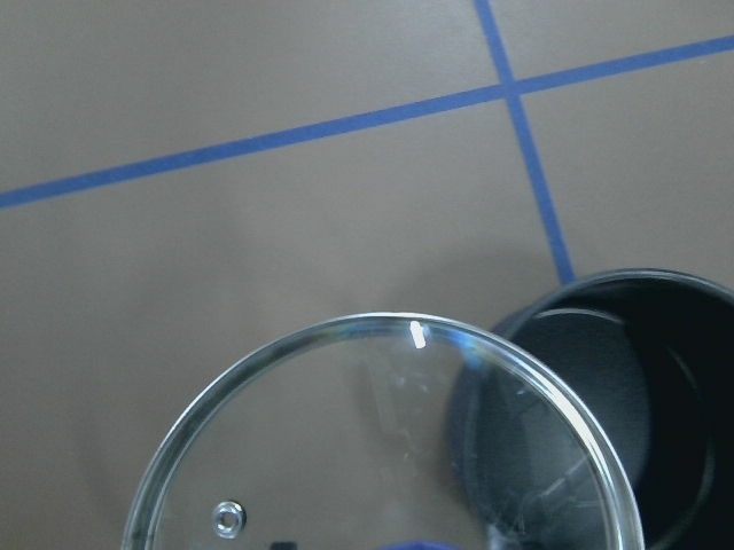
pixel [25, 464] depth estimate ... 0.311 m.
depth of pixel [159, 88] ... 0.342 m.
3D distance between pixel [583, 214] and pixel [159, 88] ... 0.283 m.
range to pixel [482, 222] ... 0.336 m.
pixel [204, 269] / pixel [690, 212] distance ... 0.310 m.
